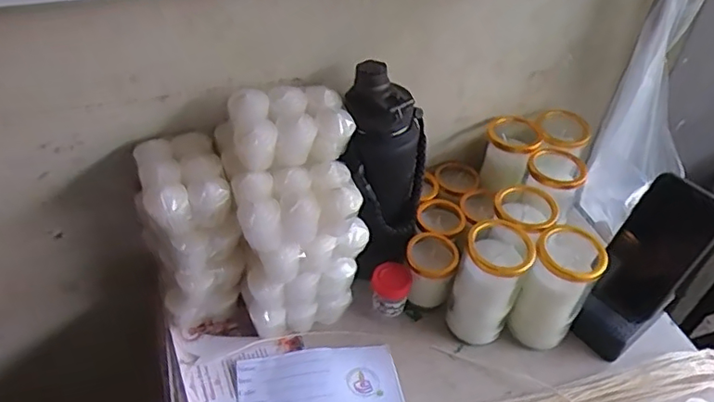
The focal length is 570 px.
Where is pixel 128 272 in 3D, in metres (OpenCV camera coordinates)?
(-0.289, 0.091, 0.720)

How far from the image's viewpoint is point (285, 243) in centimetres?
54.7

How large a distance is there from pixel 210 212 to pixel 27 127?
191 millimetres

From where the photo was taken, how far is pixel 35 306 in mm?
697

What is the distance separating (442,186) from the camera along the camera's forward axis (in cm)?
77.3

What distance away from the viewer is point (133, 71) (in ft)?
1.784

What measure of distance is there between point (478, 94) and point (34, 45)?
0.500 metres

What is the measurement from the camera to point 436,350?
25.82 inches

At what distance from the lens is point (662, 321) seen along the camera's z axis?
0.712 metres

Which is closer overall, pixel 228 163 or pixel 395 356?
pixel 228 163

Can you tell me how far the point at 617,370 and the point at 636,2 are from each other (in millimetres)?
448

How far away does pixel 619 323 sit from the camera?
0.652 metres

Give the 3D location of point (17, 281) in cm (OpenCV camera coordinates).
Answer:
(-39.4, 9.3, 66.1)

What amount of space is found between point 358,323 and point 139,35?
0.387 meters

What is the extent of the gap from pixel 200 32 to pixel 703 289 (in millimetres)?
1022

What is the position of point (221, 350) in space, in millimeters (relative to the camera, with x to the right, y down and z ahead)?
(-150, 166, 631)

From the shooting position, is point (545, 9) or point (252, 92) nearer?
point (252, 92)

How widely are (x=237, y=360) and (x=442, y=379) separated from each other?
0.740 feet

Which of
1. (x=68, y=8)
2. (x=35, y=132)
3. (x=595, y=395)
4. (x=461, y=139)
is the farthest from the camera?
(x=461, y=139)

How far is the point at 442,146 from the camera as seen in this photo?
0.777m

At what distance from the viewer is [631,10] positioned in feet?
2.359

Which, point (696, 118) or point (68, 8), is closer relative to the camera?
point (68, 8)

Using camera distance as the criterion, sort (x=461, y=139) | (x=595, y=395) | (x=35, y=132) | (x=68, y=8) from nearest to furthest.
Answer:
(x=68, y=8)
(x=35, y=132)
(x=595, y=395)
(x=461, y=139)
